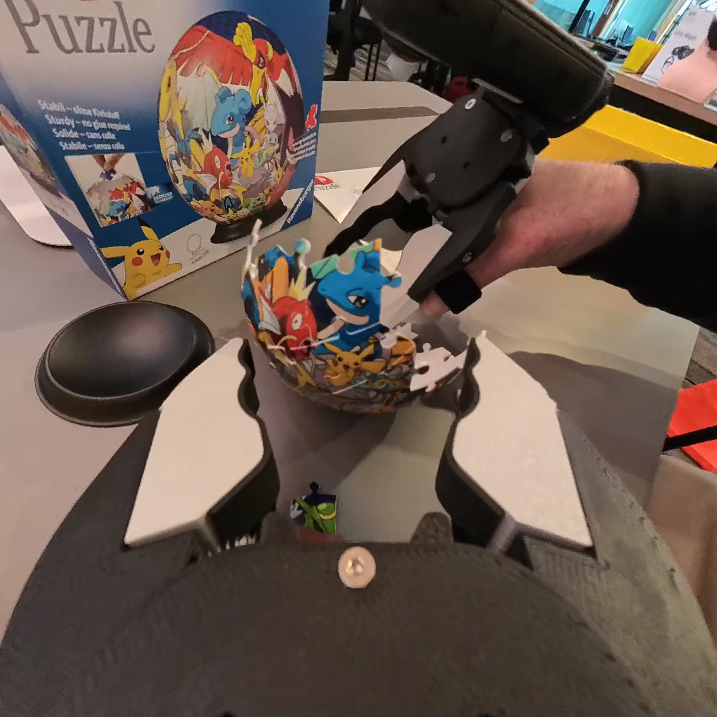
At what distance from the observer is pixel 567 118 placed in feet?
0.481

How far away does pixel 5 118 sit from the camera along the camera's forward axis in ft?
0.447

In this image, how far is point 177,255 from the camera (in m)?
0.219

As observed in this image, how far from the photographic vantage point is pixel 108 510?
0.199ft

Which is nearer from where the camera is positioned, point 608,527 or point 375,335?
point 608,527

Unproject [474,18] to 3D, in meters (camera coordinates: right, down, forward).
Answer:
(0.042, -0.122, 0.108)

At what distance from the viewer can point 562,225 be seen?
17.4cm

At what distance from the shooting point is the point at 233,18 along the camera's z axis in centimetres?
16.3

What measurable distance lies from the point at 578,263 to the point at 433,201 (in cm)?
10.9

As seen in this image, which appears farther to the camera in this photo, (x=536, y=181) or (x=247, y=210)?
(x=247, y=210)

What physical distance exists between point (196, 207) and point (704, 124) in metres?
1.965

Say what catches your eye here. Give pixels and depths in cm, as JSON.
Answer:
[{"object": "half-built puzzle ball", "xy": [329, 341], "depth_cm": 12.0}, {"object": "blue puzzle box", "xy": [116, 155], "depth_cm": 15.7}, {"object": "grey table", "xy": [543, 310], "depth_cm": 30.2}, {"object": "round black stand", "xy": [120, 360], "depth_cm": 17.2}]

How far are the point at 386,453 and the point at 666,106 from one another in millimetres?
1961

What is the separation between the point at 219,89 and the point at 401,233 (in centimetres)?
14.7

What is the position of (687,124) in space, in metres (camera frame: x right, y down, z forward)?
(1.351, -0.959, 1.236)

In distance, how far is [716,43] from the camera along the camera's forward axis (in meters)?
1.064

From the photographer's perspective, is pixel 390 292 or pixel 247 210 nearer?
pixel 390 292

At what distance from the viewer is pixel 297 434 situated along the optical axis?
18.0cm
